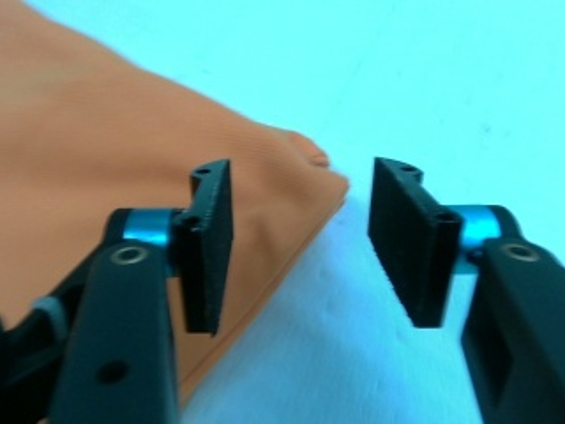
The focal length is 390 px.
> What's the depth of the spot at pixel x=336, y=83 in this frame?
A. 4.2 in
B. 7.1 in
B
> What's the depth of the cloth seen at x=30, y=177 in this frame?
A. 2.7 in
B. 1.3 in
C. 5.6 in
C
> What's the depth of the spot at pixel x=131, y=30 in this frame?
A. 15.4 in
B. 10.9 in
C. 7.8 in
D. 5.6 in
C
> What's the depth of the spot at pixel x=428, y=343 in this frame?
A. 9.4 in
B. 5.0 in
B
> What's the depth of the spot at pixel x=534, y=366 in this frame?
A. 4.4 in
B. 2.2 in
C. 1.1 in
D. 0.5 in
B
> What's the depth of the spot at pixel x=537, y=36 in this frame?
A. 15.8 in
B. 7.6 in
B
